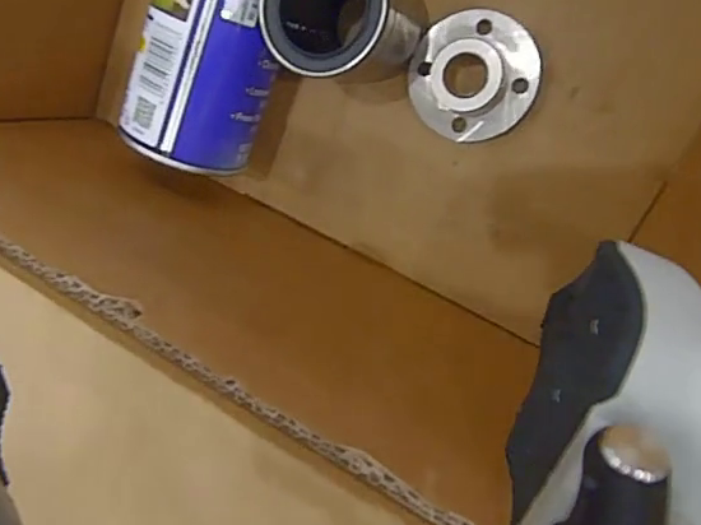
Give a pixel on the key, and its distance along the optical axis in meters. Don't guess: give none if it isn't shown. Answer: none
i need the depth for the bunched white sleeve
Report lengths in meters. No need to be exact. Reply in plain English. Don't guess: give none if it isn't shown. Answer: none
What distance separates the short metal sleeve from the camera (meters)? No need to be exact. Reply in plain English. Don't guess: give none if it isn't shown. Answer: The picture puts the short metal sleeve at a depth of 0.26 m.
